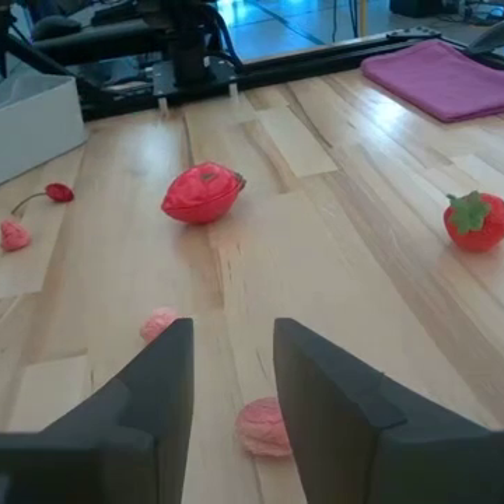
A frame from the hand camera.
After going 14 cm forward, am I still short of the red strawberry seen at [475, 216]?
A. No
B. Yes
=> B
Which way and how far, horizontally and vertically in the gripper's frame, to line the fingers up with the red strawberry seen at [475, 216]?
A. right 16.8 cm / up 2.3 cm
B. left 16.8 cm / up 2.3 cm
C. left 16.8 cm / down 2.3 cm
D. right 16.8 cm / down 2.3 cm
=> D
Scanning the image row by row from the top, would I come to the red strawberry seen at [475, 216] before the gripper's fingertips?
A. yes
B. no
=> A
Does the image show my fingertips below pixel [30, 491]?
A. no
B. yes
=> A
